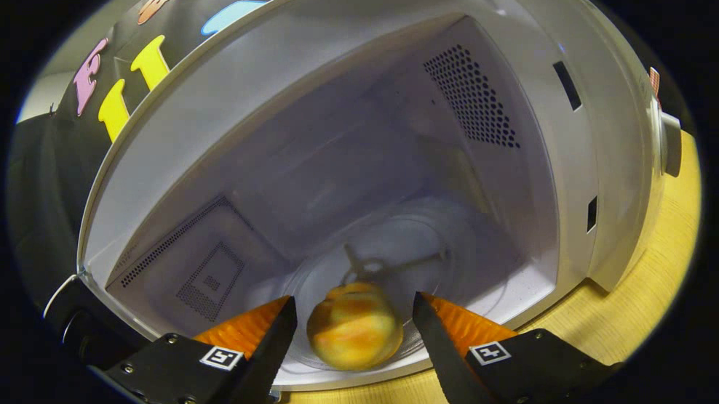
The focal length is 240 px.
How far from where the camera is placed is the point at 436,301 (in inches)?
4.70

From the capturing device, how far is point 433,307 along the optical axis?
11.4 cm

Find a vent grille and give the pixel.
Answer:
(471, 97)

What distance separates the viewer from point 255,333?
0.088 metres

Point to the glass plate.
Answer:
[465,253]

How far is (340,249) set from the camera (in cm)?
28.0

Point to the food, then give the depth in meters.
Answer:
[354,334], 0.107 meters

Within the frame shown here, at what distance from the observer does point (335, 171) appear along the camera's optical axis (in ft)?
0.930

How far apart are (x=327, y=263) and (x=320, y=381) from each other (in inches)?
6.32

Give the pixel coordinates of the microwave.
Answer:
(334, 65)

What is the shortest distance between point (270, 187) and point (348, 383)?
26.3cm

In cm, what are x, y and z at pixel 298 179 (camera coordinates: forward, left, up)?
(28.6, 7.6, 3.3)

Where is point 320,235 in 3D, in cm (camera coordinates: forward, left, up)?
(32.1, 5.3, -5.2)

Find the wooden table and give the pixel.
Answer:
(653, 274)

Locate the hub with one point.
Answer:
[366, 269]

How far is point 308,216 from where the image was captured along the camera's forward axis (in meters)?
0.310

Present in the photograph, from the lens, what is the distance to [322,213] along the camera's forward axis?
309 millimetres

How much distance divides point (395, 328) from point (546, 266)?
104 millimetres

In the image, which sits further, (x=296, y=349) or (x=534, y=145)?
(x=296, y=349)

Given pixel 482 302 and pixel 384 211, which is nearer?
pixel 482 302

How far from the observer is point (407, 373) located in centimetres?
12.8

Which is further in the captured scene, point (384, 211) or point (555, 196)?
point (384, 211)

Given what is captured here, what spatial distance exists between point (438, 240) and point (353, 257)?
0.097m
